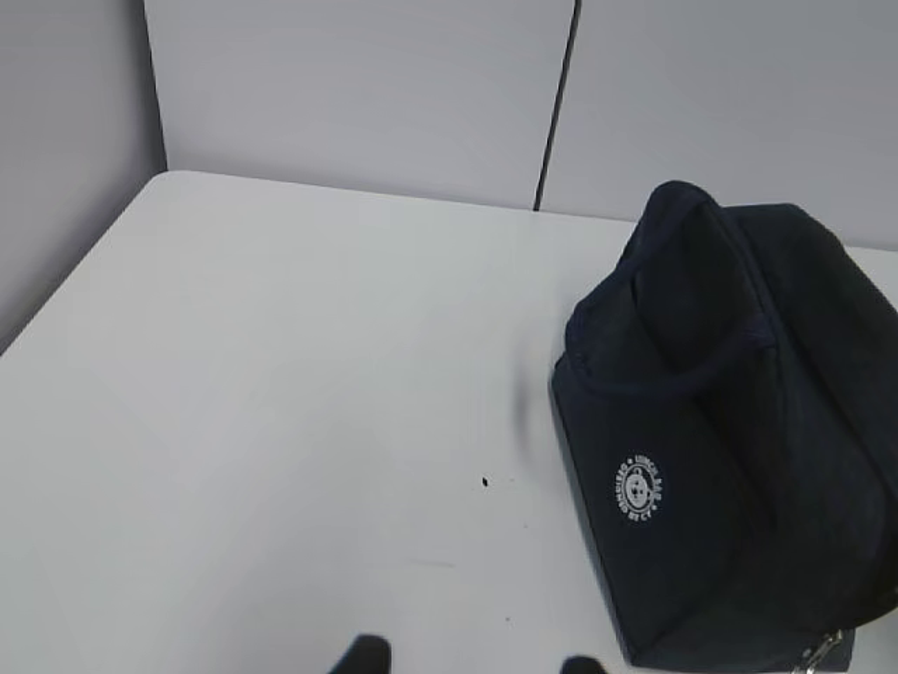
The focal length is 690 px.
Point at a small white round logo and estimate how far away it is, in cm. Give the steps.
Location: (637, 483)
Opposite edges: (638, 455), (638, 521)
Size in pixels = 521 - 455 = 66 px
Real size ≈ 3.4 cm
Distance = focal length × real size / size in pixels = 690 × 3.4 / 66 = 35.5 cm
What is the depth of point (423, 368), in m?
0.497
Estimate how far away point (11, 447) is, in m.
0.418
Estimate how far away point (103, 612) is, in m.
0.350
